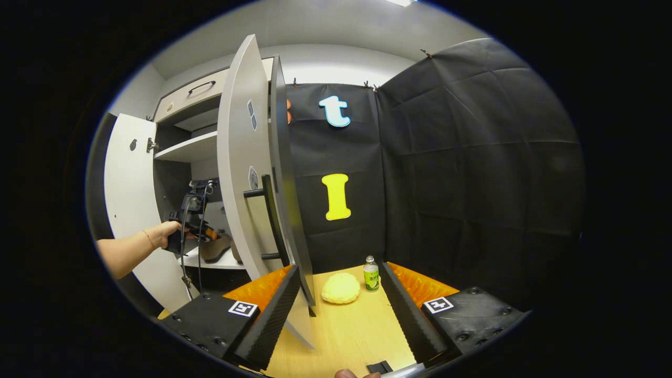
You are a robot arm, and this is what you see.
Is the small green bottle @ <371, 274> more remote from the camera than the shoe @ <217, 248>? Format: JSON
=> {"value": true}
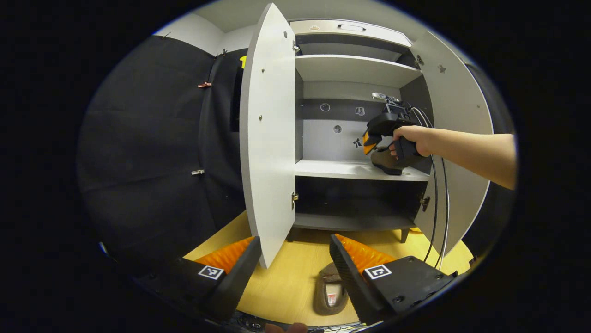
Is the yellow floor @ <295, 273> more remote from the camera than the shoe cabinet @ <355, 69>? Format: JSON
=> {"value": false}
